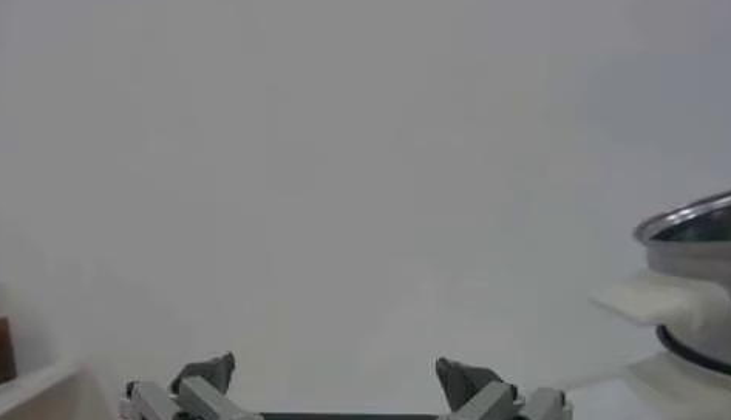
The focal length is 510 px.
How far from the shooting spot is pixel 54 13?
653 millimetres

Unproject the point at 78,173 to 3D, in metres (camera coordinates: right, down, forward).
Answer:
(-0.386, -0.049, 0.652)

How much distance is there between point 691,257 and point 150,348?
0.611m

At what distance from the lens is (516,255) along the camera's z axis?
0.657m

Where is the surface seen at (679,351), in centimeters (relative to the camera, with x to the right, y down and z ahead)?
(19.9, 9.1, 33.7)

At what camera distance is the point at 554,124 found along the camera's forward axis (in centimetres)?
65.8

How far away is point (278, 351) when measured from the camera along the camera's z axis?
2.150 ft

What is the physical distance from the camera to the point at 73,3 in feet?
2.145

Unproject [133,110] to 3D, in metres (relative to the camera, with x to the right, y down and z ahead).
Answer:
(-0.307, -0.132, 0.653)

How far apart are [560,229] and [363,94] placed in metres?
0.298

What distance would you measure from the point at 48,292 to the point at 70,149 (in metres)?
0.199

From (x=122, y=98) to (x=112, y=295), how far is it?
0.868 ft

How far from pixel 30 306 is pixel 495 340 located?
2.059 ft

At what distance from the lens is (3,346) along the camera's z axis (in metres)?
0.603

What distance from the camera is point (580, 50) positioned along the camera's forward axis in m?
0.659

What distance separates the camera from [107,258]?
0.652 m

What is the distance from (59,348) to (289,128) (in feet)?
1.433

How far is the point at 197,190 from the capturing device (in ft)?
2.145
